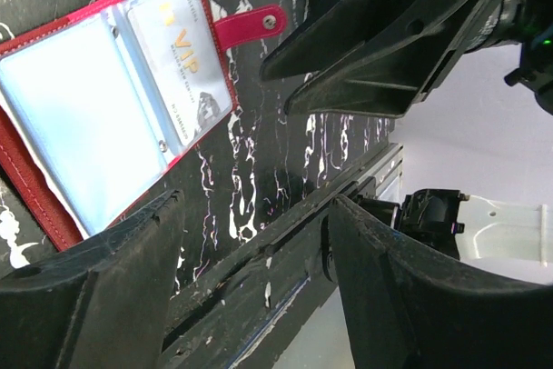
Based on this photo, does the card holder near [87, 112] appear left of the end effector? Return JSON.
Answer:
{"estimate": true}
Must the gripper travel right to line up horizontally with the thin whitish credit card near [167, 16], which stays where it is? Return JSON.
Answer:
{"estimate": false}
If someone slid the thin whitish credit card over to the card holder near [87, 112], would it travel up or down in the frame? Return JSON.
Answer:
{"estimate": "down"}
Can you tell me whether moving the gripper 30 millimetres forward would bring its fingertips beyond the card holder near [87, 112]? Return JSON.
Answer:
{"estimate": false}
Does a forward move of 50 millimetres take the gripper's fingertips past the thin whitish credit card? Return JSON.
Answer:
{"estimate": false}
